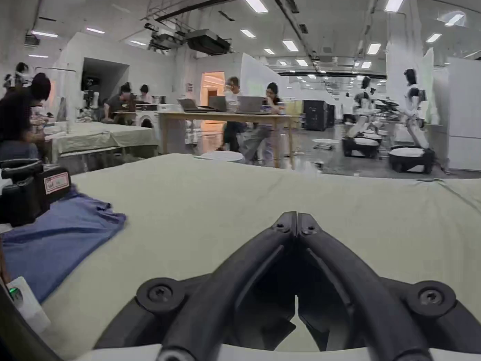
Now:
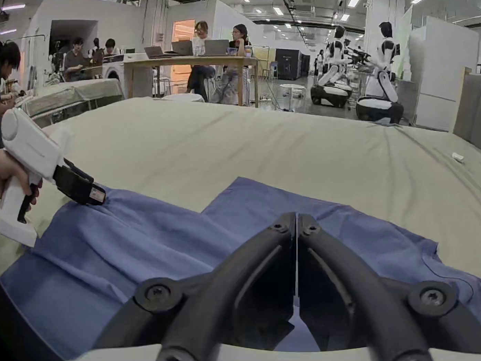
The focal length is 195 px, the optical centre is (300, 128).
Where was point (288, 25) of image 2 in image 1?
[312, 75]
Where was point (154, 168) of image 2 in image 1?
[225, 247]
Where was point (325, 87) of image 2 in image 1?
[355, 138]
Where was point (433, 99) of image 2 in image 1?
[463, 140]
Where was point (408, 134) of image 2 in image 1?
[450, 188]
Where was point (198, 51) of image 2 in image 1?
[232, 107]
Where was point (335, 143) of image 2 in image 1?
[389, 209]
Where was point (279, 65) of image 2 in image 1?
[307, 117]
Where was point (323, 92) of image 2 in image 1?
[353, 144]
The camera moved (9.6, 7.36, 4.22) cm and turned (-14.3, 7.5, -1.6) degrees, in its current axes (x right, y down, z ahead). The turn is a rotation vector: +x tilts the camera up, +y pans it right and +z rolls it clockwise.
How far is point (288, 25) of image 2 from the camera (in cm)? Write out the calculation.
In image 1: (312, 75)
Lens distortion: too large to triangulate
Depth by eye ≈ 802.5 cm
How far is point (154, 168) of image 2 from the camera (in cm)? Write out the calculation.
In image 1: (225, 247)
Lens distortion: too large to triangulate
Depth by eye ≈ 34.1 cm
